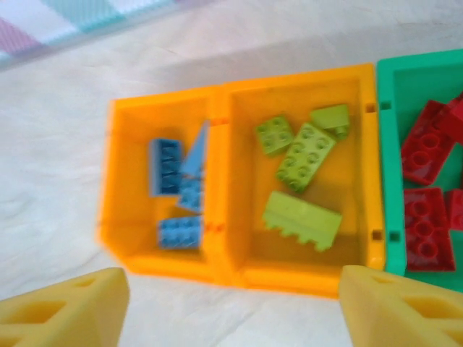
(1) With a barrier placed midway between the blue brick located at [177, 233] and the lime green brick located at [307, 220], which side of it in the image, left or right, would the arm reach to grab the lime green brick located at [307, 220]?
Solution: right
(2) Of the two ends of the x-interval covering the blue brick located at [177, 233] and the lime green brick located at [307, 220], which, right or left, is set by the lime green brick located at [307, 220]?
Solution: right
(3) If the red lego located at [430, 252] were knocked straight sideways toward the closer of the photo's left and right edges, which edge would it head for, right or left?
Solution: right
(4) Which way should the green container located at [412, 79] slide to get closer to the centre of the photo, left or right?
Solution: left
